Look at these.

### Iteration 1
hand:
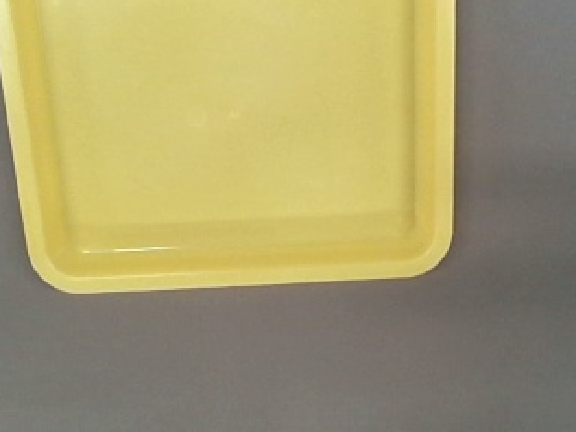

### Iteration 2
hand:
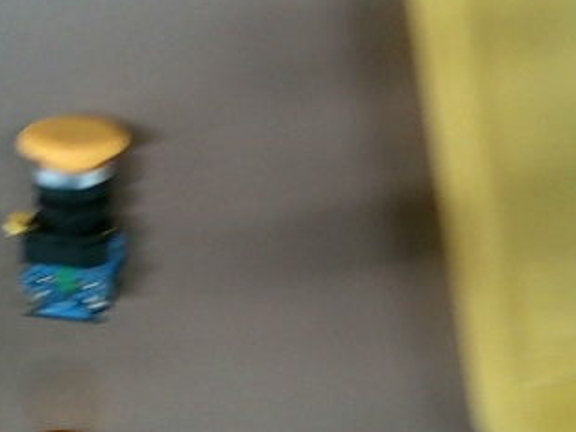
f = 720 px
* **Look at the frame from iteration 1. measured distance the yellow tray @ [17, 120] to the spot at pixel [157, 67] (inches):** 4
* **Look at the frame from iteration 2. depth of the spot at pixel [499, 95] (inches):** 11

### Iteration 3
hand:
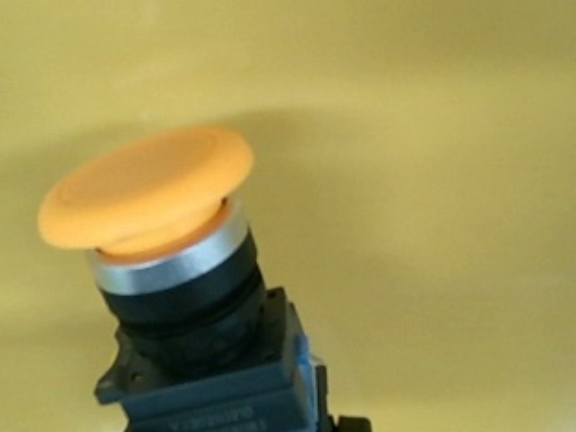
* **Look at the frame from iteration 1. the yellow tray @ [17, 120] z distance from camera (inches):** 21

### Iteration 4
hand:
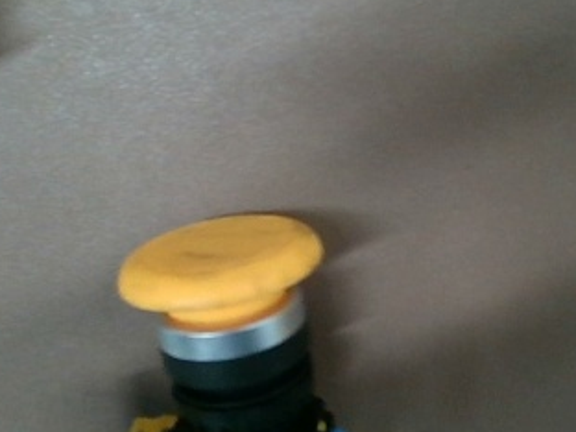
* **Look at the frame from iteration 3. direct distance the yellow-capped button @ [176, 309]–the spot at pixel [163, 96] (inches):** 2
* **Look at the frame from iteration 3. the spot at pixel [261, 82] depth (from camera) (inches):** 6
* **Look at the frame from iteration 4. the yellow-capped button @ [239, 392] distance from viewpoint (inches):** 5
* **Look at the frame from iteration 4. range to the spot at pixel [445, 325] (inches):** 6
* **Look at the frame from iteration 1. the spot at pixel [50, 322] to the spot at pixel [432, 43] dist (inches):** 15
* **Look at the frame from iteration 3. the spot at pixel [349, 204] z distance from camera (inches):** 7
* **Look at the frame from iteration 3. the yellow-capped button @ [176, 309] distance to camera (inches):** 5
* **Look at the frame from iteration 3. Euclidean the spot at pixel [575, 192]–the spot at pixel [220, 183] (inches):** 4
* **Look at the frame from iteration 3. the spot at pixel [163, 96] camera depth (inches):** 6
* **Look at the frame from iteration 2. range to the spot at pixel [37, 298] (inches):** 11
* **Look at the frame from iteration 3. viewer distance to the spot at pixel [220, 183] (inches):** 5
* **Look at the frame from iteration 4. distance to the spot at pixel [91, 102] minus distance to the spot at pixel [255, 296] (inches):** 1
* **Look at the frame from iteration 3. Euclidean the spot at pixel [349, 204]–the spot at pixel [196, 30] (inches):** 2
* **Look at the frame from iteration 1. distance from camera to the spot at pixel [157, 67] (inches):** 22
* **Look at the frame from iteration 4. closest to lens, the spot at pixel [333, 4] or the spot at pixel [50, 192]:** spot at pixel [333, 4]
